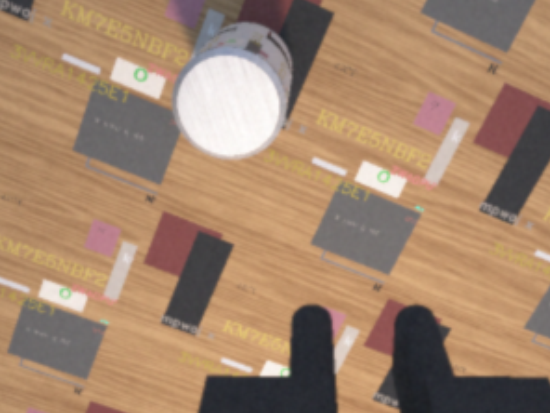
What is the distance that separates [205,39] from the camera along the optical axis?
19.61 inches

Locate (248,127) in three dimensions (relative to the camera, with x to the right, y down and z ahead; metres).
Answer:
(-0.015, -0.046, 0.395)

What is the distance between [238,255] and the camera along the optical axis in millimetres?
562

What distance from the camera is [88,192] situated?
0.548 metres

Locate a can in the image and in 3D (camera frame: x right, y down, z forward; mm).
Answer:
[235, 92], at (-22, -65, 387)

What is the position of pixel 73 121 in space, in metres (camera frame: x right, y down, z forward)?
(-0.152, -0.064, 0.527)

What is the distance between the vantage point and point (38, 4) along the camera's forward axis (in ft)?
1.626

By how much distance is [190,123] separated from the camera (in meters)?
0.396

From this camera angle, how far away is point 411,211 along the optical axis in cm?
53.9

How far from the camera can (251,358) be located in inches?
23.57

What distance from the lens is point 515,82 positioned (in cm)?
49.6
